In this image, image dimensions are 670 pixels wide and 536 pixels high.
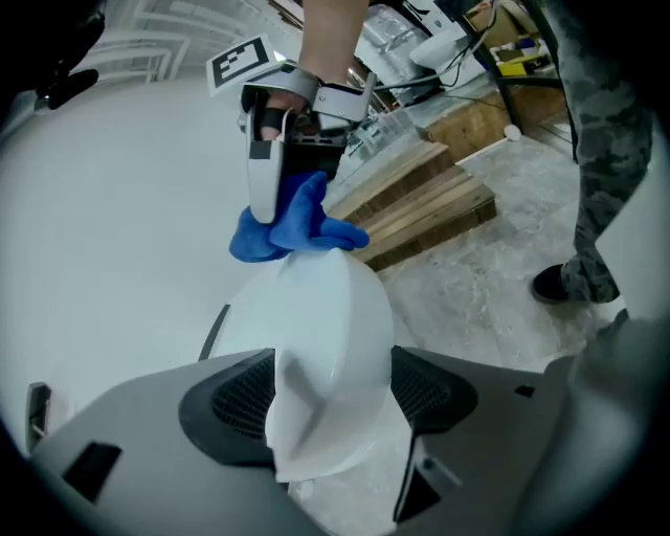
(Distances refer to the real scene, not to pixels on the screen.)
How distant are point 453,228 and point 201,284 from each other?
3.493ft

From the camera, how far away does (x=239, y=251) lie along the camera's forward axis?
161mm

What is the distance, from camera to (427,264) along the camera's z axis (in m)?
0.60

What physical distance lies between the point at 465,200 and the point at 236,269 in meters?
1.05

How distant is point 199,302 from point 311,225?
674 mm

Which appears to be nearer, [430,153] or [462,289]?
[462,289]

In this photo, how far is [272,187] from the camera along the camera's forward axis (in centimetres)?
12.6

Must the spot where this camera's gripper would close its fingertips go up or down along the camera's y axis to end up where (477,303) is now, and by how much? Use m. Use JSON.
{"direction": "down", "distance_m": 0.052}

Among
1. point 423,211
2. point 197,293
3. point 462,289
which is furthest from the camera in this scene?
point 423,211

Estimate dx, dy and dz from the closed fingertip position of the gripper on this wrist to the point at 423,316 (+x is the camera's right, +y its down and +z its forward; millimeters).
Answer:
(310, 115, 399)

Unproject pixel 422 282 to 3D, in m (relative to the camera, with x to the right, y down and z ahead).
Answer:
(0.353, 0.050, 0.585)

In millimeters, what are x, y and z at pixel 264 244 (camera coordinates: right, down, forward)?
(-76, -27, 163)

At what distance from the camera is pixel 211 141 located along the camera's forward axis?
0.82m

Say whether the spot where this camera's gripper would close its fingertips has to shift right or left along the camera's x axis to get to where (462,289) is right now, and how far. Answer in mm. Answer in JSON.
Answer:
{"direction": "right", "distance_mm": 425}

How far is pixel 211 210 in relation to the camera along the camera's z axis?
69.5 cm

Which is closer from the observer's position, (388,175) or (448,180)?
(448,180)

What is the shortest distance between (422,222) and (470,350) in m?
0.51

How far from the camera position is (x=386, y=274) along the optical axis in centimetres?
74.9

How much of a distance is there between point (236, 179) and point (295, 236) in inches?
43.49

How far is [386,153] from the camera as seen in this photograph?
36.42 inches

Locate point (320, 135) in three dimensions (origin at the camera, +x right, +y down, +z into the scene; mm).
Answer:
(-14, -143, 140)

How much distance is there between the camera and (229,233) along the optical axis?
0.73 metres

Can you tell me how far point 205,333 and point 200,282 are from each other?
8.54 inches

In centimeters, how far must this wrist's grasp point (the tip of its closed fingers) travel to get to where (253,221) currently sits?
14.2

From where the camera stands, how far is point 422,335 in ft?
1.56

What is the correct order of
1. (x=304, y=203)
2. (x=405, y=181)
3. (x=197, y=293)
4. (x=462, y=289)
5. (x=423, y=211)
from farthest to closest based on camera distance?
1. (x=405, y=181)
2. (x=423, y=211)
3. (x=197, y=293)
4. (x=462, y=289)
5. (x=304, y=203)

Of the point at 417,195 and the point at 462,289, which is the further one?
the point at 417,195
